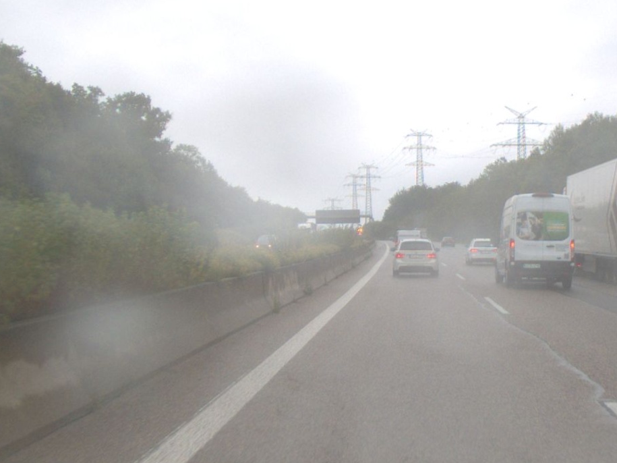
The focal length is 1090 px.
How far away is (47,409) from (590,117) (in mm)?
25354

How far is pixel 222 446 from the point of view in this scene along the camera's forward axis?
8148 millimetres

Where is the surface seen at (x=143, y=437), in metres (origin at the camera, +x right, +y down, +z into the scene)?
(-1.24, 1.49, 8.46)

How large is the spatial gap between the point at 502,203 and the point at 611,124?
3.94 metres

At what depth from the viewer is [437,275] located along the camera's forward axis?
129ft

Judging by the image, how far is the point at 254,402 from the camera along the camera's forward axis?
34.3ft

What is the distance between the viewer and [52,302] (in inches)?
375

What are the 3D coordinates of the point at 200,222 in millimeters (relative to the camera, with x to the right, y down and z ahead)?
(-1513, -122, 15750)

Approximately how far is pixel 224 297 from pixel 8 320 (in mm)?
8711

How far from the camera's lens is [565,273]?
30661 millimetres

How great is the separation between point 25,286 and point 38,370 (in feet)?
2.90

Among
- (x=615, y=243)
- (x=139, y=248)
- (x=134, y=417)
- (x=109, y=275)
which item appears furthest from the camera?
(x=615, y=243)

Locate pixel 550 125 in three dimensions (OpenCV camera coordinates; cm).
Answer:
(708, -295, 3136)

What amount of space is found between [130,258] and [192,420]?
255cm

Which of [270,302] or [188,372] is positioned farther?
[270,302]

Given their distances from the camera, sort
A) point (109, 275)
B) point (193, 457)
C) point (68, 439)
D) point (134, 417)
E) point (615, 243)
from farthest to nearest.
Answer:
1. point (615, 243)
2. point (109, 275)
3. point (134, 417)
4. point (68, 439)
5. point (193, 457)

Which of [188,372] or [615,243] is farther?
[615,243]

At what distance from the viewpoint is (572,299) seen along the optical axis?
103 feet

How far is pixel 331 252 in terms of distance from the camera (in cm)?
3968

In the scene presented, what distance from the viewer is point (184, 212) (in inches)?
617

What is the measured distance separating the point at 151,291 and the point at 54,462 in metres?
5.82

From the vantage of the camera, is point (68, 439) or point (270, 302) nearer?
point (68, 439)

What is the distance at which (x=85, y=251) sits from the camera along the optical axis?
32.5 feet
